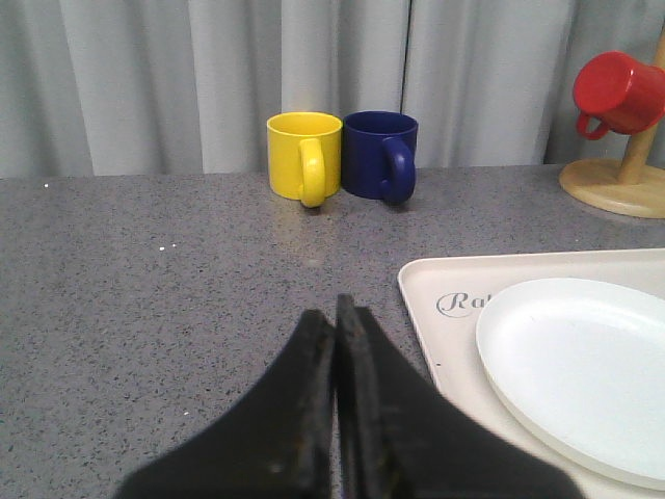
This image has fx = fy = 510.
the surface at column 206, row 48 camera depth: 0.59 metres
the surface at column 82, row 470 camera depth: 0.29 metres
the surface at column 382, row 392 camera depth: 0.08 metres
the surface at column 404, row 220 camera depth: 0.56 metres
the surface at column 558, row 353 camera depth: 0.38 metres
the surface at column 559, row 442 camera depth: 0.30 metres
